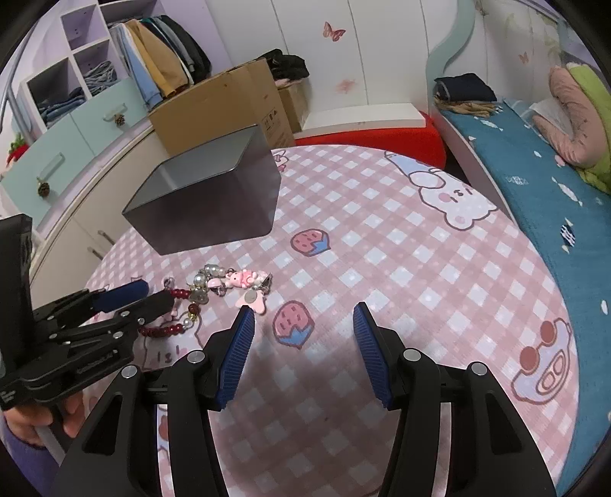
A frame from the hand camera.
Give me the range from the camera to pixel x=393, y=244.
A. 23 cm
B. 16 cm
B. 16 cm
I need to know: is pixel x=481, y=284 nearer the camera than pixel x=265, y=138 is?
A. Yes
B. No
A. Yes
what depth is pixel x=323, y=157 at
A. 18 cm
B. 12 cm
C. 26 cm
C. 26 cm
How far away does pixel x=288, y=332 sit from the point where this was shot?
A. 21 cm
B. 30 cm
C. 14 cm
D. 43 cm
C. 14 cm
